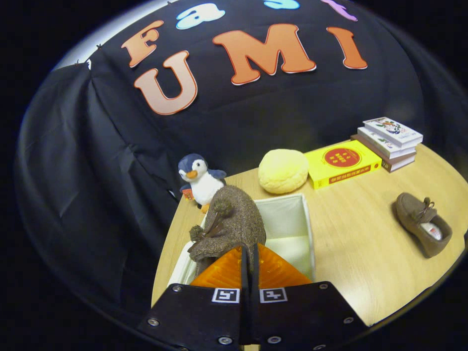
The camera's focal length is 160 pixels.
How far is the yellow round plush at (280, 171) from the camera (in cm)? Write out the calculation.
Real span ≈ 15.6 cm
Edges: (257, 171), (308, 171)
Span in the image = 308 - 257 = 51 px
Depth = focal length * real span / span in the image = 160 * 15.6 / 51 = 48.9 cm
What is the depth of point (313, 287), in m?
0.062
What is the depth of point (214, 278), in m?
0.083
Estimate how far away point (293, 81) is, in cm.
53.9
